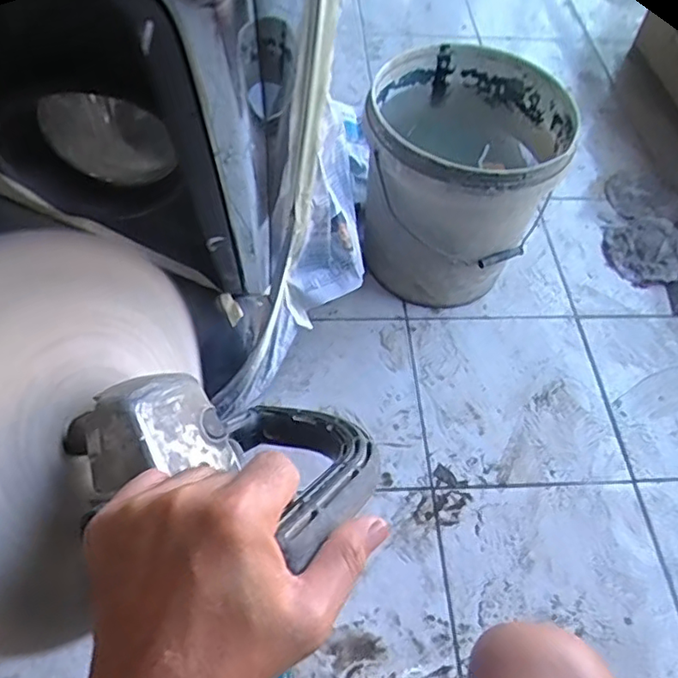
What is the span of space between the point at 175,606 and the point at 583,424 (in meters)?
0.811

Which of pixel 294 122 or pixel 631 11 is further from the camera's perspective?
pixel 631 11

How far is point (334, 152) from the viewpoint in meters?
0.751

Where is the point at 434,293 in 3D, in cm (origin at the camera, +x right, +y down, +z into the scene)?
(15.7, -7.5, 98.7)

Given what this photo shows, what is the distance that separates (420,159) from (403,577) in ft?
1.762

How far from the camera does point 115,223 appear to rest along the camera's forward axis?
1.320 ft

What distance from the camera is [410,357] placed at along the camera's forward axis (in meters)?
0.966

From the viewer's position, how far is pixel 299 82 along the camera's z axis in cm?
53.5

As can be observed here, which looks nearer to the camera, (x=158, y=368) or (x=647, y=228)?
(x=158, y=368)

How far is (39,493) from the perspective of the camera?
0.348 m

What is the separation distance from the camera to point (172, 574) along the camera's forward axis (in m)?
0.246

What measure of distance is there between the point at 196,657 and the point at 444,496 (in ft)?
2.113

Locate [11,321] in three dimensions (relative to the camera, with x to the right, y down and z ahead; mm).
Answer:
(-186, -10, 343)

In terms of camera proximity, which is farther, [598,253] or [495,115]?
[598,253]

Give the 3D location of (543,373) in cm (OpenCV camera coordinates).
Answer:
(32.6, 5.5, 96.2)

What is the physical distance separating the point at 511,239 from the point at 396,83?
28.5 centimetres

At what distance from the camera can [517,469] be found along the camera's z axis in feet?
2.856

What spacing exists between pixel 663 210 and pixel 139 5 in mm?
1093

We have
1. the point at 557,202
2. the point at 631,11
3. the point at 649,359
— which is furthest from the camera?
the point at 631,11

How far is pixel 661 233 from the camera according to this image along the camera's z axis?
1100mm

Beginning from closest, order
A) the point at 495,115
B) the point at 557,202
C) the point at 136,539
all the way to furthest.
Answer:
the point at 136,539 < the point at 495,115 < the point at 557,202

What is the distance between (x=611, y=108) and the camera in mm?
1218

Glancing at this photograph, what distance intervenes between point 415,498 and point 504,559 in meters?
0.139
